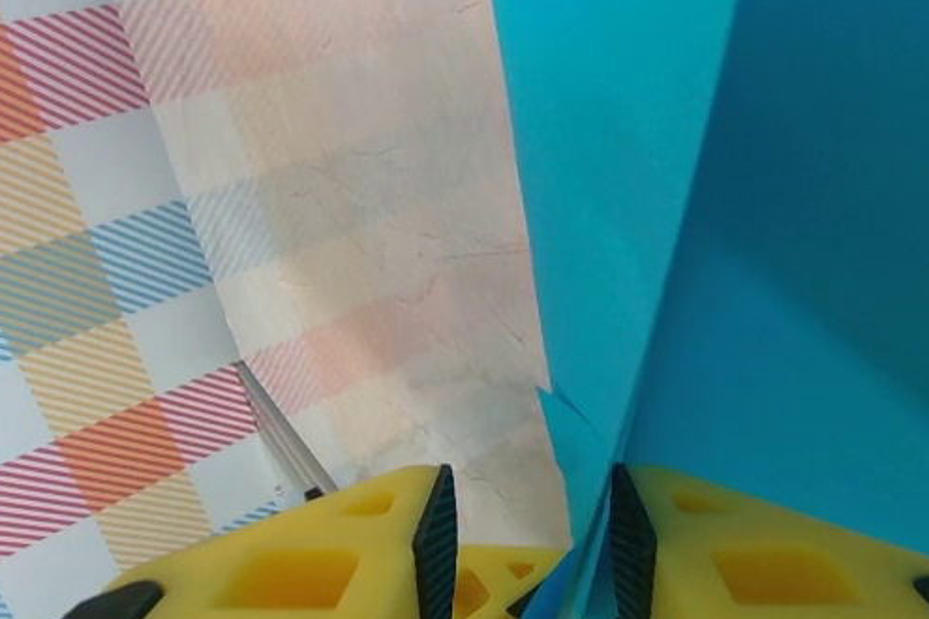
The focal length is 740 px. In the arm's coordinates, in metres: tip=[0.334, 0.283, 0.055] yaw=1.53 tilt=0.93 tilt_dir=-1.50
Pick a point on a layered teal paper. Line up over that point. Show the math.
Layered teal paper: pixel (860, 351)
Where the gripper would land: (735, 372)
Error right in the picture: about 0.016 m
Error up in the picture: about 0.015 m
Picture right, in the arm's axes = (cos(yaw), sin(yaw)) = (cos(1.53), sin(1.53)) = (0.041, 0.999)
Picture up, in the arm's axes = (-sin(yaw), cos(yaw)) = (-0.999, 0.041)
Move = error right * picture right + error up * picture up = 0.016 * (0.041, 0.999) + 0.015 * (-0.999, 0.041) = (-0.014, 0.017) m
New position = tip + move = (0.334, 0.283) + (-0.014, 0.017) = (0.320, 0.300) m
Length of the move = sqrt((-0.014)^2 + 0.017^2) = 0.022 m
Lined up to begin with (within 0.02 m)? 0.022 >= 0.02, so no
